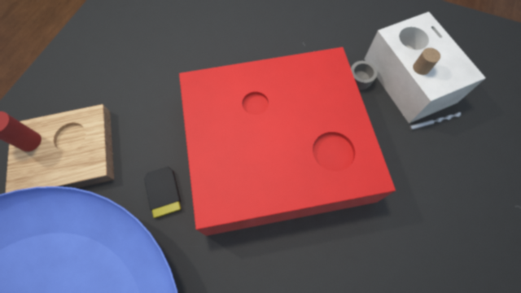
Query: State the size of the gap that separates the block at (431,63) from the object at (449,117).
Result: around 0.4 cm
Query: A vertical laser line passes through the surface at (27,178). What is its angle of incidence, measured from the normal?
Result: around 0°
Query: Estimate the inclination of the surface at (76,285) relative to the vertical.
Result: around 90°
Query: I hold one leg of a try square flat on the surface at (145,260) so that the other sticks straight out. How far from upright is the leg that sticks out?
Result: around 28°
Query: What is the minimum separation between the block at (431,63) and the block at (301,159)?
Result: around 4.7 cm
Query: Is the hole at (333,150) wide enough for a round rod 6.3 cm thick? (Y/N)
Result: N
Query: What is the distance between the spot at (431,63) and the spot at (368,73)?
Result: around 8.1 cm
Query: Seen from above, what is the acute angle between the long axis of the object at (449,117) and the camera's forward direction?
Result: around 75°
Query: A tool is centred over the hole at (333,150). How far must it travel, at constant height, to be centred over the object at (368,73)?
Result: around 12.5 cm
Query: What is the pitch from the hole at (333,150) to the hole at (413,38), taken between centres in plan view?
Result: around 16.8 cm
